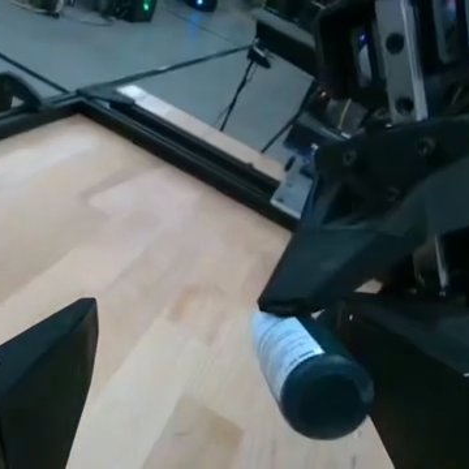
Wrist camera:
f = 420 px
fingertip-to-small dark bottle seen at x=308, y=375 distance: 0.035 meters
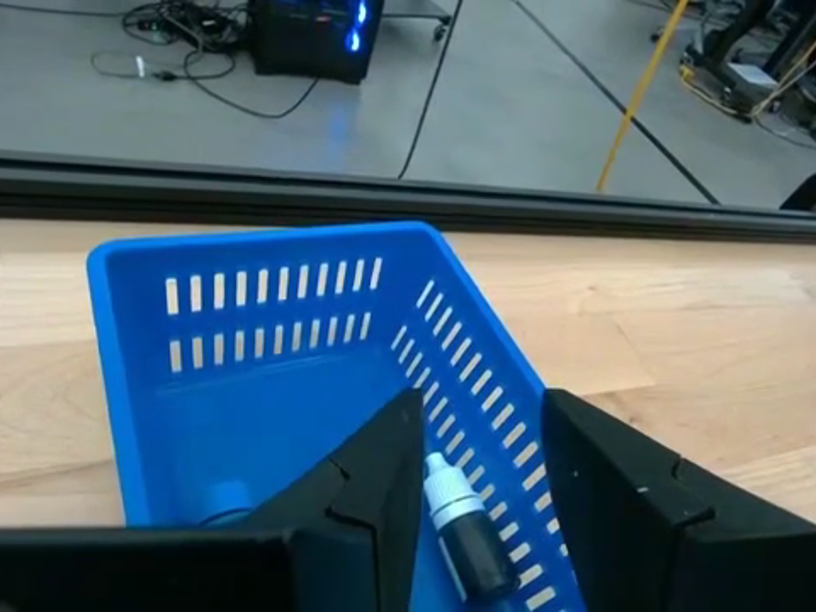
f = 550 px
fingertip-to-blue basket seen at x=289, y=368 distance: 0.119 meters
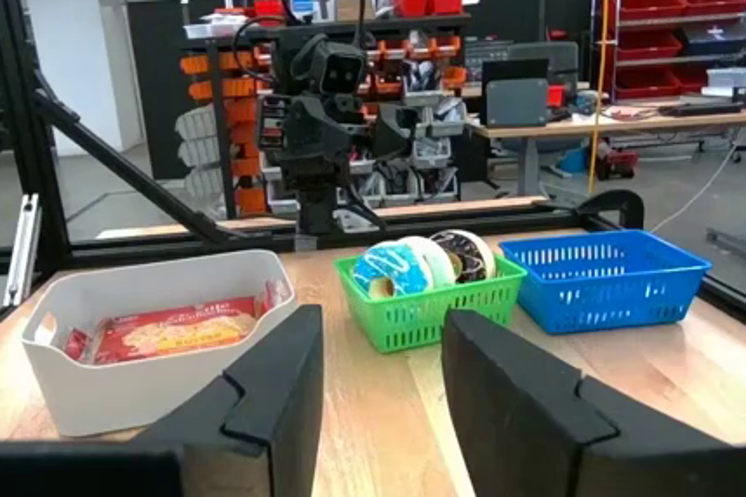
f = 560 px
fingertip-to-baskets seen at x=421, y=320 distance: 0.381 meters
